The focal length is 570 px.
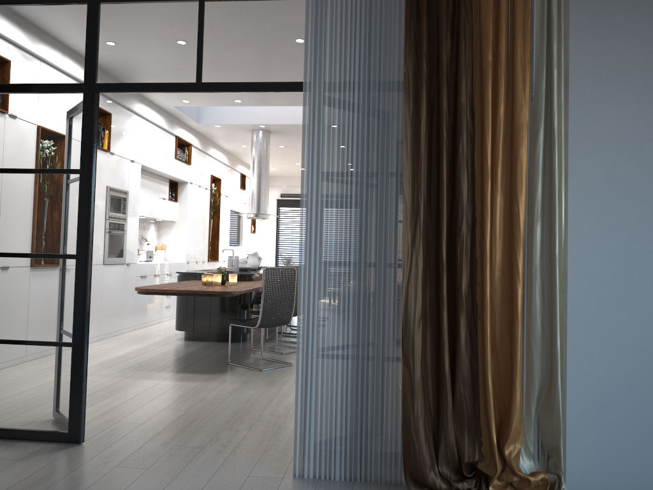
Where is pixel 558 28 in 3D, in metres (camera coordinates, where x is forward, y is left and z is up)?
(2.89, -1.19, 1.03)

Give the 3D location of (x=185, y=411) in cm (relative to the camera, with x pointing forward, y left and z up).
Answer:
(405, 101, -130)

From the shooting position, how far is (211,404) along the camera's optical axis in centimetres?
427

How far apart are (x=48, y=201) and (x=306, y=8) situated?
1915 mm

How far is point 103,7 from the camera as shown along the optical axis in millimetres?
3446

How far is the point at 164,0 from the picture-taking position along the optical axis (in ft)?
11.1

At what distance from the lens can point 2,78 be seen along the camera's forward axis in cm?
349

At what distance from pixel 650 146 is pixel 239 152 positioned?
1032cm

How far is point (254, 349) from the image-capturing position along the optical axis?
6695 mm

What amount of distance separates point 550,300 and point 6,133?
10.8ft

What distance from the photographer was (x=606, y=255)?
9.38 ft

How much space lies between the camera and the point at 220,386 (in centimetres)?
485

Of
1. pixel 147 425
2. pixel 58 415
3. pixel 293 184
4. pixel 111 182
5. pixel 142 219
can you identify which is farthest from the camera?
pixel 293 184

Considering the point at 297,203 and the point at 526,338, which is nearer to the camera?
the point at 526,338

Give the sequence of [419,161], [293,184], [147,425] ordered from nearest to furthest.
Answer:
1. [419,161]
2. [147,425]
3. [293,184]

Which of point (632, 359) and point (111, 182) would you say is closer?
point (632, 359)

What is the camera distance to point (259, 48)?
3.33 metres

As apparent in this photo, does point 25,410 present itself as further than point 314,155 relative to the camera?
Yes

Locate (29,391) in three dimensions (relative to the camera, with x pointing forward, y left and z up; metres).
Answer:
(3.38, 1.78, -0.96)

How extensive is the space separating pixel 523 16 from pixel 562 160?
763mm

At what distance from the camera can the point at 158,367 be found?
18.3 feet

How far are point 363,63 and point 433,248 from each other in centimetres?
105

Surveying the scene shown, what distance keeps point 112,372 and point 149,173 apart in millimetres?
4421
